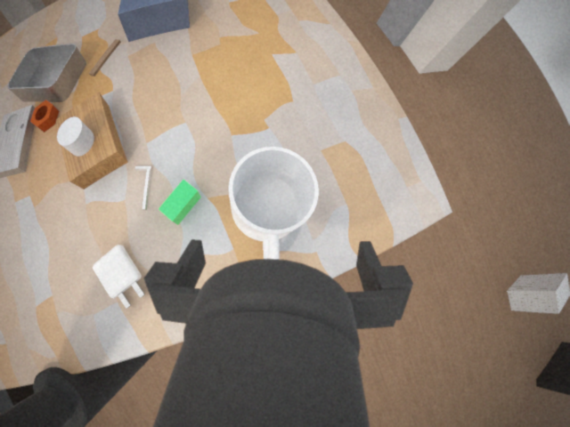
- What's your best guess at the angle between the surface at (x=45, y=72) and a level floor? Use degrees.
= 0
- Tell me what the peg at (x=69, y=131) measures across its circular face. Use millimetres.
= 34
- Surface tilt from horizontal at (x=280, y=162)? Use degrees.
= 90
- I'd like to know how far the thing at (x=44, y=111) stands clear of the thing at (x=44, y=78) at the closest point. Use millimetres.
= 7
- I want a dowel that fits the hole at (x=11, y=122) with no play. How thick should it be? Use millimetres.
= 30
